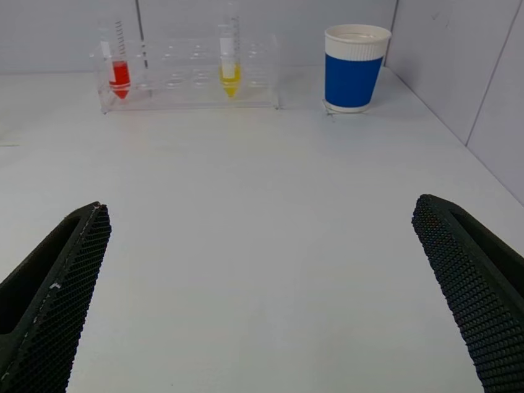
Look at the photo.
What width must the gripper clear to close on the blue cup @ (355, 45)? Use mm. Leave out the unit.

64

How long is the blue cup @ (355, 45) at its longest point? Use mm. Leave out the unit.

109

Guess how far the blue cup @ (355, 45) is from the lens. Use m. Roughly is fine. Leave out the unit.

0.46

